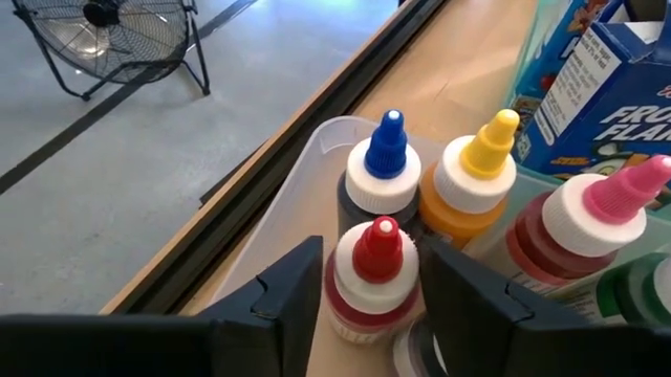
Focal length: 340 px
Prompt: How far forward along the gripper's axis does the black frame rail at column 159, row 294 sit relative to the gripper's fingertips?
a: 5.3 centimetres
b: 11.0 centimetres
Response: a: 5.3 centimetres

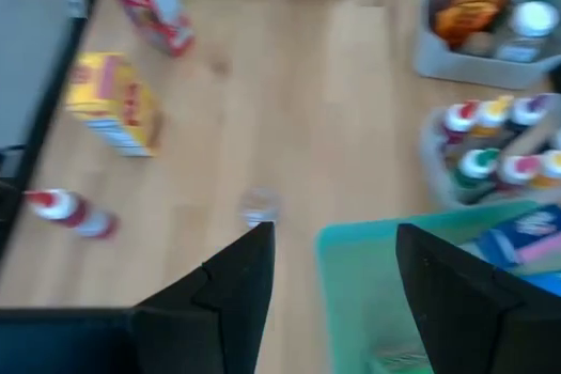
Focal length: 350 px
Prompt: How far forward along the gripper's axis does the green tray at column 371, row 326 sit relative to the gripper's fingertips?
a: 4.5 centimetres
b: 2.1 centimetres
c: 9.6 centimetres
d: 20.7 centimetres
Response: d: 20.7 centimetres

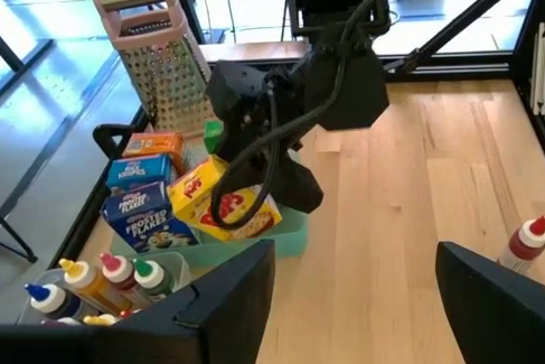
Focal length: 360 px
Prompt: How far forward along the gripper's axis does the yellow cereal carton at column 189, row 190 sit relative to the gripper's fingertips?
a: 25.7 centimetres
b: 11.8 centimetres
Response: a: 25.7 centimetres

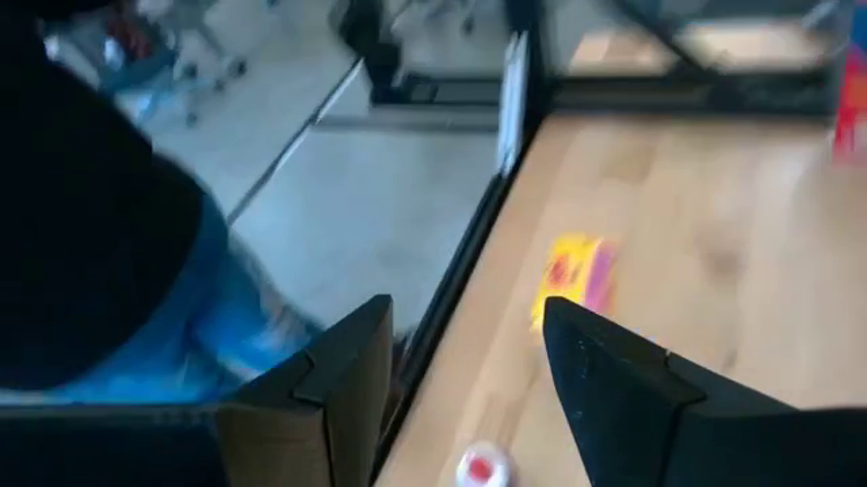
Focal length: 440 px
Prompt: How far forward along the gripper's axis does the orange carton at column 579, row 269 sit relative to the gripper's fingertips?
a: 16.3 centimetres
b: 10.4 centimetres
Response: a: 16.3 centimetres

